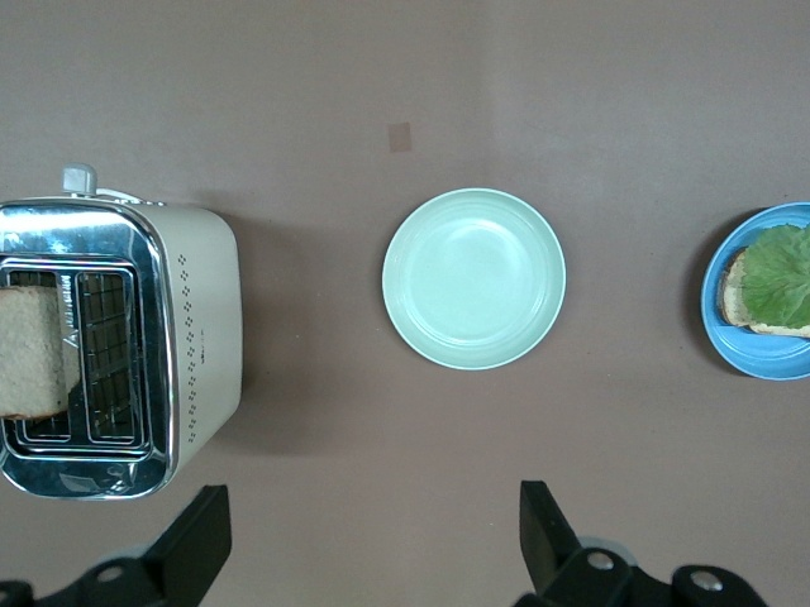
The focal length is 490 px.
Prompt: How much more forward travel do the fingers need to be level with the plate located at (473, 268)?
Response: About 38.8 centimetres, forward only.

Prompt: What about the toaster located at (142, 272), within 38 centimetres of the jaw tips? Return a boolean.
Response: True

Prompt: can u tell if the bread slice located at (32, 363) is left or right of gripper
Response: Left, judging by the image.

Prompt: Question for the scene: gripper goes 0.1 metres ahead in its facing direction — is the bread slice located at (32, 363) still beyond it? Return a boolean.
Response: True

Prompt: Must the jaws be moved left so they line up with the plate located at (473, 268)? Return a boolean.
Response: False

